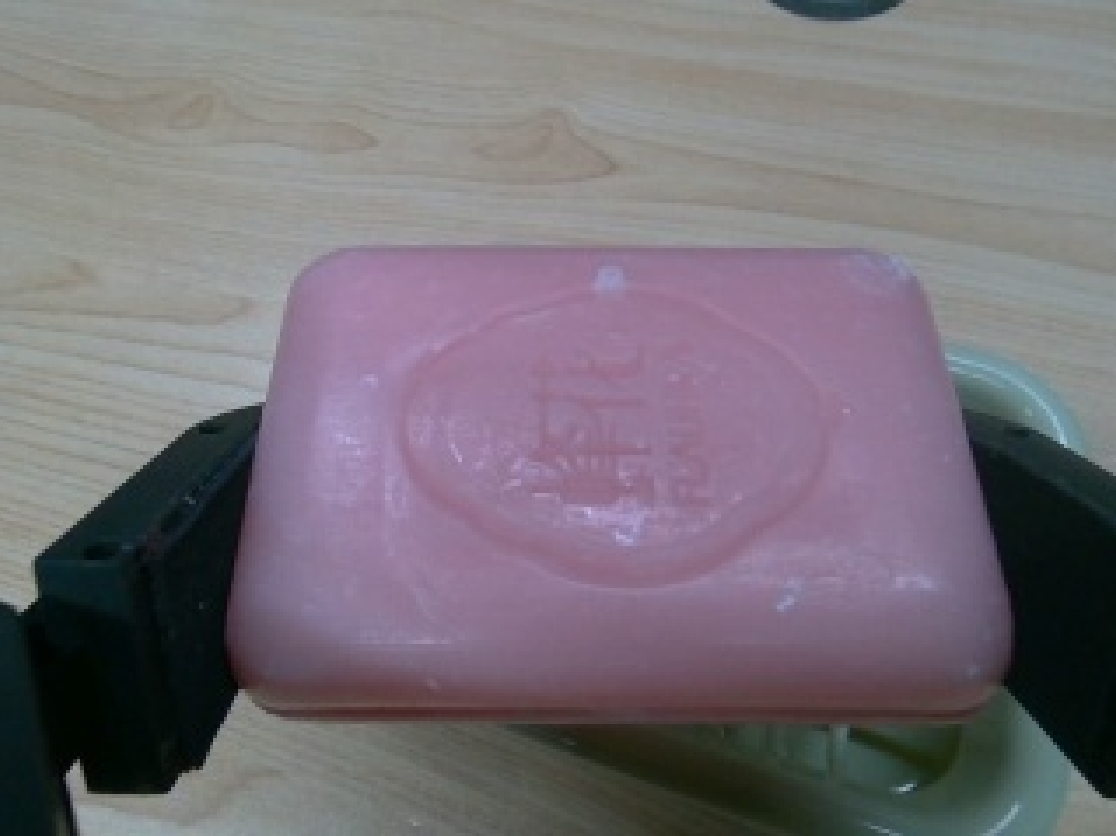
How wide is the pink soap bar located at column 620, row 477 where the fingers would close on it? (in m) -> 0.048 meters
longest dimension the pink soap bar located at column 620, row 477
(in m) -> 0.072 meters
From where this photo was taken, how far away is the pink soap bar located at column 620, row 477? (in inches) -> 2.9 inches
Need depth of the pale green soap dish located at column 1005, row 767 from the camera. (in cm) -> 11.0 centimeters
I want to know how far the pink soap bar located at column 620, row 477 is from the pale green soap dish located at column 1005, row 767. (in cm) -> 8.5 centimeters
